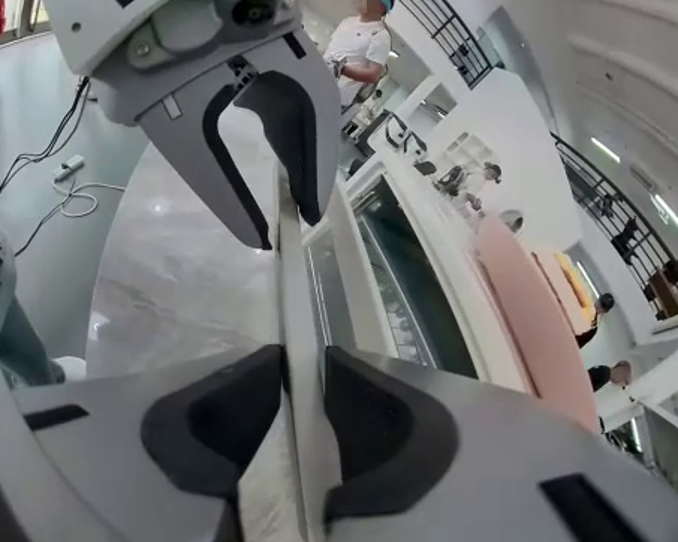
Question: Estimate depth: pixel x=208, y=253. Tell me briefly.
Answer: The scene depth at pixel x=208, y=253 is 12.3 inches.

Question: Give a pixel on the marble tabletop, and its distance along the optical axis in inches.
Answer: x=166, y=274, 9.8 inches

Question: What is the true 3D distance from pixel x=115, y=107 to pixel x=484, y=78? Tell me briefly.
Answer: distance from pixel x=115, y=107 to pixel x=484, y=78 is roughly 232.0 inches

